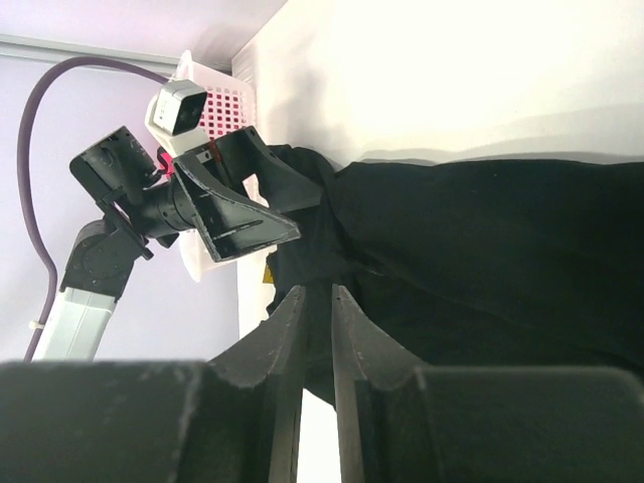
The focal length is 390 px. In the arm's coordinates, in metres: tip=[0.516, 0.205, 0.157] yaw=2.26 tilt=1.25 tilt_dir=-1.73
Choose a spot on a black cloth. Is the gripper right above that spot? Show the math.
Black cloth: at (504, 262)
Going straight down, the gripper lands at: (536, 269)
Offset right in the image: about -0.020 m
Offset up in the image: about 0.002 m
Image right, in the arm's axes = (cos(yaw), sin(yaw)) = (cos(2.26), sin(2.26)) = (-0.636, 0.772)
Image up, in the arm's axes = (-sin(yaw), cos(yaw)) = (-0.772, -0.636)
Move = offset right * image right + offset up * image up = -0.020 * (-0.636, 0.772) + 0.002 * (-0.772, -0.636) = (0.011, -0.017) m
Target = tip + move = (0.516, 0.205) + (0.011, -0.017) = (0.527, 0.188) m
Length of the move = sqrt(0.011^2 + (-0.017)^2) = 0.02025 m
Lined up (within 0.02 m)? 0.02025 >= 0.02, so no
